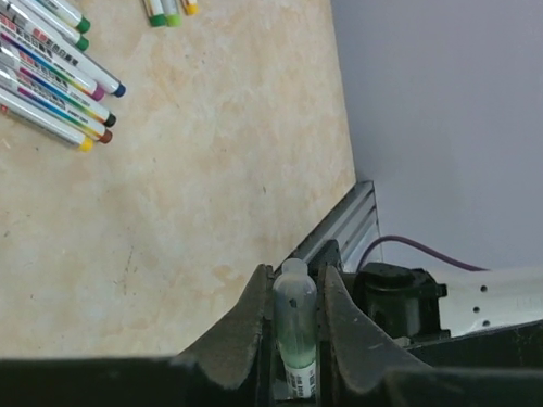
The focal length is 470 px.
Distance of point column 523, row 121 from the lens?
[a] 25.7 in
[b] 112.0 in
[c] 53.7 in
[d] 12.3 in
a
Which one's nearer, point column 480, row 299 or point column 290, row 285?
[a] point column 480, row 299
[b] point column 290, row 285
b
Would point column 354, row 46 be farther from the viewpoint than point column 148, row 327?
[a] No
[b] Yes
b
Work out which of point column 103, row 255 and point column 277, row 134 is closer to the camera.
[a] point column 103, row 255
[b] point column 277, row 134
a
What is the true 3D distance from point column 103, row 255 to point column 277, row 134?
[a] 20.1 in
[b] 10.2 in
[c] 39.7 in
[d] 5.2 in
b
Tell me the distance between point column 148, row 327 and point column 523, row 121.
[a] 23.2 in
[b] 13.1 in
a
